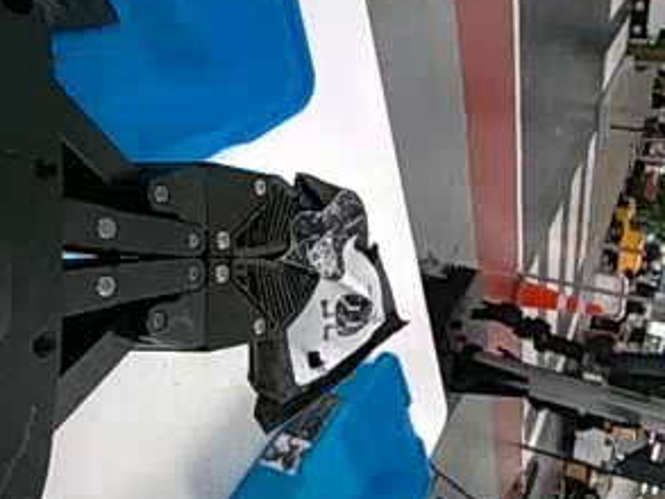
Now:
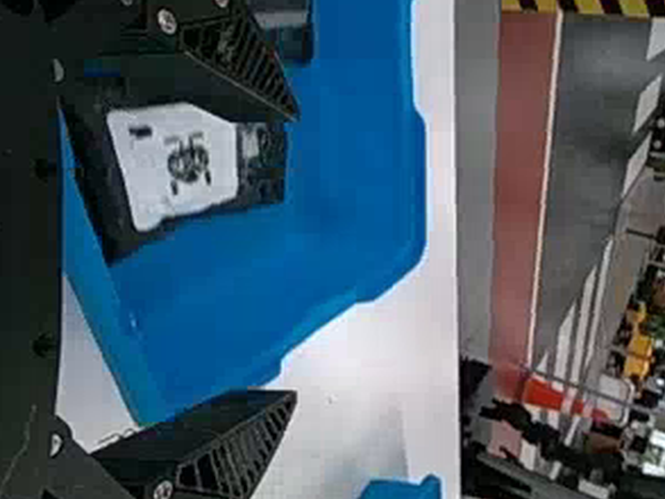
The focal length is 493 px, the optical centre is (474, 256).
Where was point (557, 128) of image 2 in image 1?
[524, 16]
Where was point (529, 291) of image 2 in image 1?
[514, 195]
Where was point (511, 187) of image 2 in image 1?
[481, 85]
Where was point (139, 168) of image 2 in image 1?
out of view
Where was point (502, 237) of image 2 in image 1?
[478, 140]
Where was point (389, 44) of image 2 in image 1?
out of view
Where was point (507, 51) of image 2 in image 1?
out of view
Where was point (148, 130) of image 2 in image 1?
out of view
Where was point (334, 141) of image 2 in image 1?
out of view
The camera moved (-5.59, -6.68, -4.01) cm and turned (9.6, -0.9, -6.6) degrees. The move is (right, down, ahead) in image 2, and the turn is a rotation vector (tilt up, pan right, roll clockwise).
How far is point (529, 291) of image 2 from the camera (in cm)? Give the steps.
In image 1: (514, 195)
Lens distortion: small
With the camera's turn undone = (514, 195) rotated by (-9.6, 0.9, 6.6) degrees = (524, 283)
Parallax in y = 283 − 291 = -8 px, too small to triangulate
Depth by eye ≈ 387.6 cm
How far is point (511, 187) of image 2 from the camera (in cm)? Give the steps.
In image 1: (481, 85)
Lens distortion: small
With the camera's turn undone = (481, 85) rotated by (-9.6, 0.9, 6.6) degrees = (502, 175)
Parallax in y = 175 − 187 = -12 px
Pixels from centre = 175 − 256 = -81 px
Depth = (focal length × move down − pixels from centre × move ahead) ÷ parallax = (493 × (-6.68) − (-81) × (-4.01)) ÷ (-12) = (-3293.24 − 324.81) ÷ (-12) = -3618.05 ÷ (-12) = 301.5 cm
